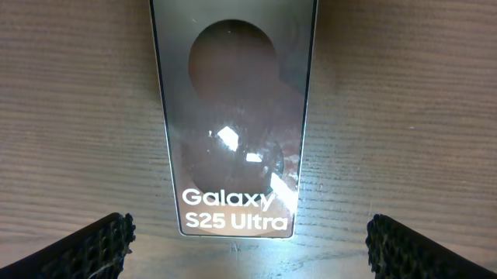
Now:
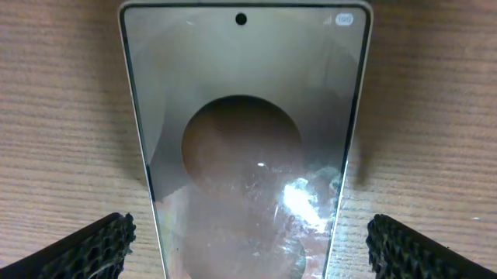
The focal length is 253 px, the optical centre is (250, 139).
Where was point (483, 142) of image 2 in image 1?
[411, 63]
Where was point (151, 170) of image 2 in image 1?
[163, 88]
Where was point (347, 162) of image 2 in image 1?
[313, 80]
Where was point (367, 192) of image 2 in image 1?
[329, 107]
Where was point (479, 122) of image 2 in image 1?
[406, 46]
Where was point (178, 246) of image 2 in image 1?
[183, 155]
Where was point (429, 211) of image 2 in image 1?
[377, 122]
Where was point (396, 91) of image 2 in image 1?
[345, 21]
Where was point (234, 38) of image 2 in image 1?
out of view
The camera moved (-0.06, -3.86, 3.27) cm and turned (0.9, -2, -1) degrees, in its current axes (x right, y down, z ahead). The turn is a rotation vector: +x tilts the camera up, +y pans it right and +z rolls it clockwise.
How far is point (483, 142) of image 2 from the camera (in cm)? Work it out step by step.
Match in image 1: (411, 63)
Lens distortion: small
Corrected for the turn = (411, 63) rotated by (-0.9, 2, 1) degrees = (424, 69)
Shift in y = 69 - 142 = -73 px
Pixels from centre = 69 - 139 = -70 px
Depth = (focal length * move down - pixels from centre * move ahead) / shift = (253 * (-3.86) - (-70) * 3.27) / (-73) = (-976.58 - (-228.9)) / (-73) = -747.68 / (-73) = 10.2 cm
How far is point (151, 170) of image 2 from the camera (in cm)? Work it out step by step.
Match in image 1: (163, 88)
Lens distortion: small
Corrected for the turn = (163, 88) rotated by (-0.9, 2, 1) degrees = (174, 91)
Shift in y = 91 - 170 = -79 px
Pixels from centre = 91 - 139 = -48 px
Depth = (focal length * move down - pixels from centre * move ahead) / shift = (253 * (-3.86) - (-48) * 3.27) / (-79) = (-976.58 - (-156.96)) / (-79) = -819.62 / (-79) = 10.4 cm
